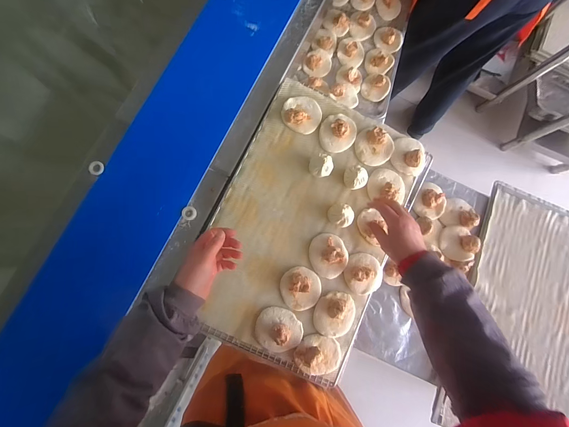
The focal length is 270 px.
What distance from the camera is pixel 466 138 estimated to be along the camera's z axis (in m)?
1.692

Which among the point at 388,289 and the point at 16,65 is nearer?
the point at 388,289

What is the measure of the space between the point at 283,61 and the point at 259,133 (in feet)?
0.669

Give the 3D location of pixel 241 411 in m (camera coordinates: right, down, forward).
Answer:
(-0.077, 0.351, 0.485)

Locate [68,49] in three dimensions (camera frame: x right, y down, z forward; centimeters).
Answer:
(-93.8, -71.1, 118.3)

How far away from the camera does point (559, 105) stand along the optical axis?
1.520 meters

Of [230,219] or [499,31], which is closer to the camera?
[230,219]

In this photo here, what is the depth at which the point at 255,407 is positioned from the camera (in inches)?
19.37

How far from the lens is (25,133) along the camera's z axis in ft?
3.947

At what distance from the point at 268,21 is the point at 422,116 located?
1.031 meters

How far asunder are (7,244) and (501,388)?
187.4 cm

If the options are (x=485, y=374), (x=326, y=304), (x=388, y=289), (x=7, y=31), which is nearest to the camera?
(x=485, y=374)

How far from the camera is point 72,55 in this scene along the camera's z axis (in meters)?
1.222

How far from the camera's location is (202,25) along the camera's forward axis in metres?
0.653

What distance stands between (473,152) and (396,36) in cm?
118.5

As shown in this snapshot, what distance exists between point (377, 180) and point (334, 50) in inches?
19.89

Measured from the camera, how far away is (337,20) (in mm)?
898

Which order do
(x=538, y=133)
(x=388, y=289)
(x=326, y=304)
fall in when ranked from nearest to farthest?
(x=326, y=304) < (x=388, y=289) < (x=538, y=133)

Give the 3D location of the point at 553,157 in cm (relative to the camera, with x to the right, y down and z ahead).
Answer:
(159.1, -33.0, 161.9)

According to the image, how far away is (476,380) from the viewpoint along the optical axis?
35.6cm

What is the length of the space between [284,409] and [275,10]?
0.891 metres

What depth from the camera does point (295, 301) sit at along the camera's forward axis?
1.961 feet

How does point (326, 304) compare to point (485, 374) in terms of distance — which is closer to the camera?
point (485, 374)
